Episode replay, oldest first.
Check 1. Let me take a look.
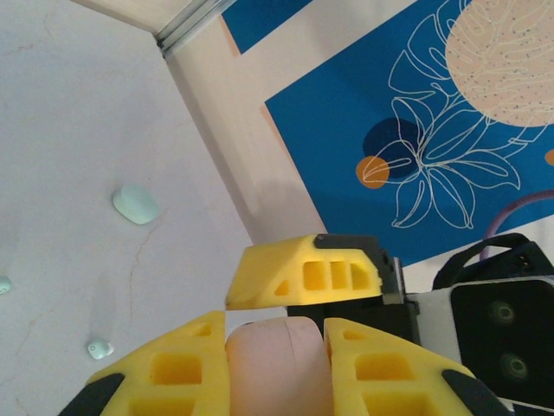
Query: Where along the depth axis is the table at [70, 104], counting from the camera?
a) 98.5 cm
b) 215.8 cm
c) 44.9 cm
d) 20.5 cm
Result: c)
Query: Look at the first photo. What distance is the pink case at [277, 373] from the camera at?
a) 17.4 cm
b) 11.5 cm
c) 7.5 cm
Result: c)
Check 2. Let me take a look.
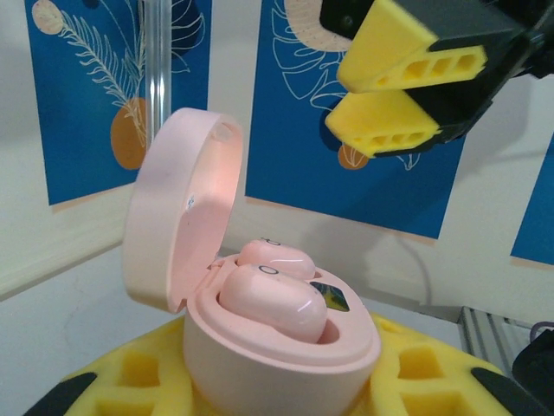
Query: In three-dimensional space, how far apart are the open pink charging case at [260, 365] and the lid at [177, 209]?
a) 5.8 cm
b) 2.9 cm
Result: b)
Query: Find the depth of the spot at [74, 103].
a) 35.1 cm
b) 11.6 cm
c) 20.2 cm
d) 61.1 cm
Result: d)
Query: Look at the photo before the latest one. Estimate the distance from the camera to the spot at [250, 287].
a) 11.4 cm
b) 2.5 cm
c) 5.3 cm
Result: a)
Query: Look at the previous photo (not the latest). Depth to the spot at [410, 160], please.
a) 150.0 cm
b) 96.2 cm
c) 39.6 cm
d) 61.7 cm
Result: d)
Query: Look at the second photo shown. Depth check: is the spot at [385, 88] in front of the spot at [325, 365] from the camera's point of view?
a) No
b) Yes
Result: a)
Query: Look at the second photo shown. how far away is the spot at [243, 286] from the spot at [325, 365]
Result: 1.9 cm
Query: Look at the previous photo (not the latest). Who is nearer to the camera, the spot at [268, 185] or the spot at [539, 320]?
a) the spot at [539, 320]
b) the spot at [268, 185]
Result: a)
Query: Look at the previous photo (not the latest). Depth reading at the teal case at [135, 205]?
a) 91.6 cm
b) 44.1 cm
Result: b)
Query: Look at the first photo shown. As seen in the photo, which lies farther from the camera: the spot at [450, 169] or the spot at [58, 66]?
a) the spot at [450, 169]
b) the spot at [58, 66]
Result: a)
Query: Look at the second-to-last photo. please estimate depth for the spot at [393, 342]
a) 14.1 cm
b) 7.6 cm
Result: b)
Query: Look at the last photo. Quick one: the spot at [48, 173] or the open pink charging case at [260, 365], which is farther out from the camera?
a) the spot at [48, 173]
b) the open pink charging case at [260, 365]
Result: a)
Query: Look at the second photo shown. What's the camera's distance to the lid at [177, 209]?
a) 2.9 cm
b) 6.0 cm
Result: b)
